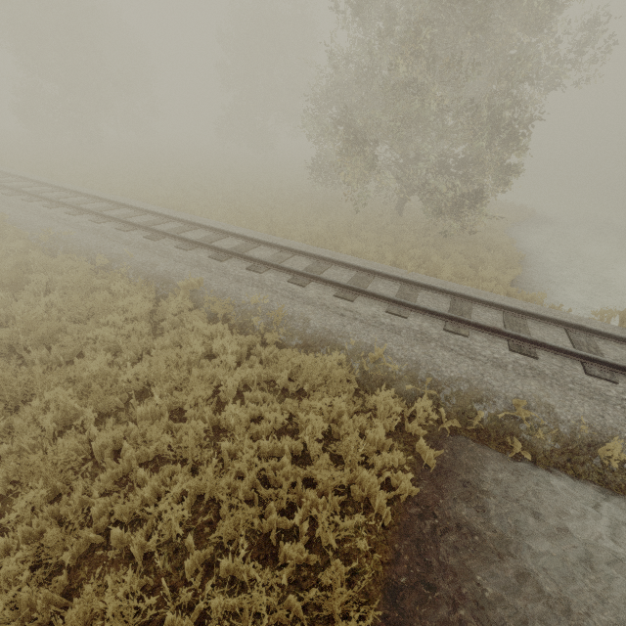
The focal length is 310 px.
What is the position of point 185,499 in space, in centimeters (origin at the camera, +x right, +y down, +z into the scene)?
(-160, 234, 394)

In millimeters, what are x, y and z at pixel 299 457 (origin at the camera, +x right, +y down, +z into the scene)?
(-206, 2251, 4883)

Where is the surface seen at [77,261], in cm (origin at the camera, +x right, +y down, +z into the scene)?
(-673, -147, 895)

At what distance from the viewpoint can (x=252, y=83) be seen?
32.1 metres

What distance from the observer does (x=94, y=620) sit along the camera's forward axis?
2.85 m

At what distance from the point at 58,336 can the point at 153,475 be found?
169 inches

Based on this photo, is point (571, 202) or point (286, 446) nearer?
point (286, 446)

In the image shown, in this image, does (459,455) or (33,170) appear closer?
(459,455)

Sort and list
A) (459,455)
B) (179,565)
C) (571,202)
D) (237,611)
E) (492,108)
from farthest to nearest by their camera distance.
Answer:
(571,202) → (492,108) → (459,455) → (179,565) → (237,611)

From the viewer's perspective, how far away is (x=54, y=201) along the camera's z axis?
12.7 metres

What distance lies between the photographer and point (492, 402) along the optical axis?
5793mm

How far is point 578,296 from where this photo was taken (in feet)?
40.0

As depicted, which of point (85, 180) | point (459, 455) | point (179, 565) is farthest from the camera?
point (85, 180)

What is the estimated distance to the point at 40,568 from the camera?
3.19 metres

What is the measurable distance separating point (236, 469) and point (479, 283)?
1013 centimetres

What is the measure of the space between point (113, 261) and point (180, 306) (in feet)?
10.1

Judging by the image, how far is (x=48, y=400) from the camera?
4.98 meters

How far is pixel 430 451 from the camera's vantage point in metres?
4.88

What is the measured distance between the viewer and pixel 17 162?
20.3 meters

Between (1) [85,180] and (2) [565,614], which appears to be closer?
(2) [565,614]

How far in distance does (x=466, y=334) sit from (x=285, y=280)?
188 inches

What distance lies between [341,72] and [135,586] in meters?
19.6

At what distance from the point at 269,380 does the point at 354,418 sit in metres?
1.88
